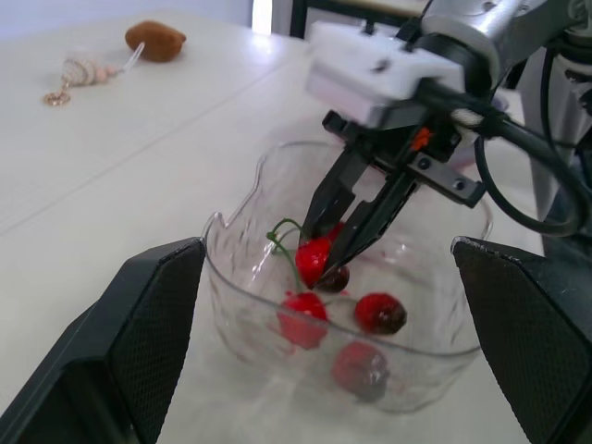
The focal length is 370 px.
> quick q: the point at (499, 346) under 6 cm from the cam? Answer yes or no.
no
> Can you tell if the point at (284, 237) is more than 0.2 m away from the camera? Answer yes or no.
yes
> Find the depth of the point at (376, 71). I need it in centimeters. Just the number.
12.8
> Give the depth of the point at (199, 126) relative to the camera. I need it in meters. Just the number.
0.412
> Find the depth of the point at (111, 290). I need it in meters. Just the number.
0.066
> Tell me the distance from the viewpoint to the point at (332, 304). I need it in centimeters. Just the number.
23.9
